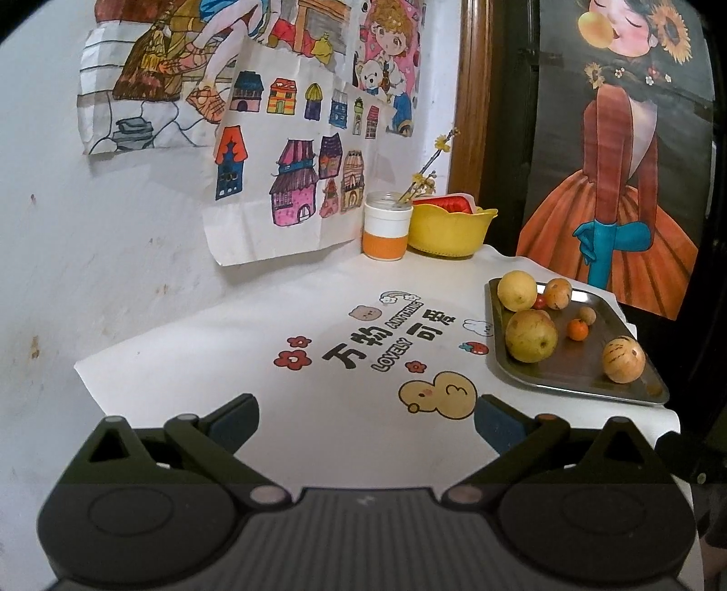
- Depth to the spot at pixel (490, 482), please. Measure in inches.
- around 2.5 inches
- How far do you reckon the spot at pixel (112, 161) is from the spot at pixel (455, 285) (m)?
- around 0.469 metres
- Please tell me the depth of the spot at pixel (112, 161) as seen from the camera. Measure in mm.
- around 202 millimetres
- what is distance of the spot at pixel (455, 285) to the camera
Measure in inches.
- around 19.8 inches
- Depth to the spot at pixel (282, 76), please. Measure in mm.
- around 313 millimetres
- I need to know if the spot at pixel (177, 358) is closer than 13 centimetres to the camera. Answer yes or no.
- no
